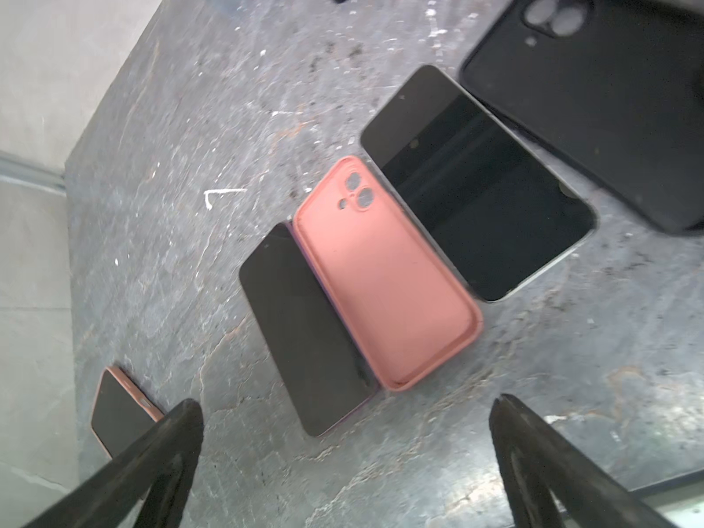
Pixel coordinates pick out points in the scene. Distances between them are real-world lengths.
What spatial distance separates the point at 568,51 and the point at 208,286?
33.2 cm

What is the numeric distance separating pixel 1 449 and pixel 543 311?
663mm

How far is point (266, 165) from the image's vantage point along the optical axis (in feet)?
0.924

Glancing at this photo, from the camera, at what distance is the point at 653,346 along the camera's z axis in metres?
0.138

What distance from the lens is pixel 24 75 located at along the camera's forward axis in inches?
18.68

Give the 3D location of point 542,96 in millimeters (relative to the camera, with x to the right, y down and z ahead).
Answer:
(112, -92, 172)

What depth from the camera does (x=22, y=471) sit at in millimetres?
409

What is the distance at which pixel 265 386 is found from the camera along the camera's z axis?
24.9 centimetres

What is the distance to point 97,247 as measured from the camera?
1.479 feet

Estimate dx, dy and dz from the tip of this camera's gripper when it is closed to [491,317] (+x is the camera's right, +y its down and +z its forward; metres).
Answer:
(0.082, -0.018, 0.076)

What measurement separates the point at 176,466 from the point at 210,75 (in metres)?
0.400

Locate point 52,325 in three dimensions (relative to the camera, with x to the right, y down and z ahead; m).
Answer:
(-0.523, 0.100, 0.508)

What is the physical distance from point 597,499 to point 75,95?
31.56 inches

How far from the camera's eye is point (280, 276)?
0.243 m

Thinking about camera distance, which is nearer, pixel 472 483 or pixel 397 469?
pixel 472 483

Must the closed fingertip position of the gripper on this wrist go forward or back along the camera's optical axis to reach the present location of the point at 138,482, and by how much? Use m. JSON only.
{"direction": "back", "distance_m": 0.027}

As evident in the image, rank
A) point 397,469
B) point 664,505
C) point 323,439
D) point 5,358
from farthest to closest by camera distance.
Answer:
point 5,358
point 323,439
point 397,469
point 664,505

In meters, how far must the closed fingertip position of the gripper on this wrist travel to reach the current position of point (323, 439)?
0.140

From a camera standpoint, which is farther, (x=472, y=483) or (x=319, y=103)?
(x=319, y=103)

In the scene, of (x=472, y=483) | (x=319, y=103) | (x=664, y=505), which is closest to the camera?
(x=664, y=505)

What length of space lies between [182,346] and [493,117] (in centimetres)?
34.0

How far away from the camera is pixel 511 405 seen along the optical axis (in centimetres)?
8.9

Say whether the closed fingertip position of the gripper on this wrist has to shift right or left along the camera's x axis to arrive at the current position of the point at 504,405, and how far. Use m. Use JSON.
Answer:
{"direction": "right", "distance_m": 0.048}

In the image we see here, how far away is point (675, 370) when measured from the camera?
0.440ft

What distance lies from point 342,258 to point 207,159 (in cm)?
22.2

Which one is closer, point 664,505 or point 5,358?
point 664,505

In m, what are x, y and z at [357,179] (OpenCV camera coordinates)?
(0.003, -0.062, 0.226)
